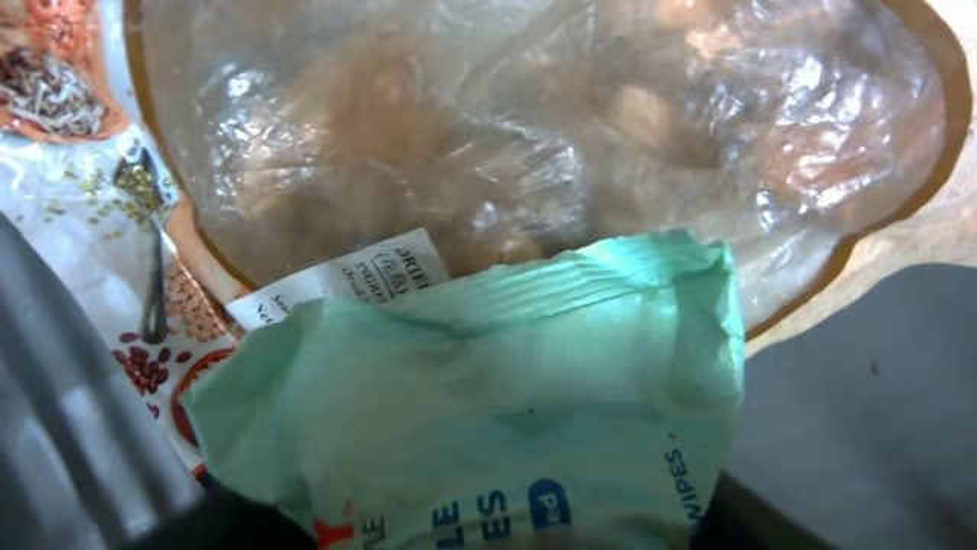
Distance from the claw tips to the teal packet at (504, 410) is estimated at 1.2 in.
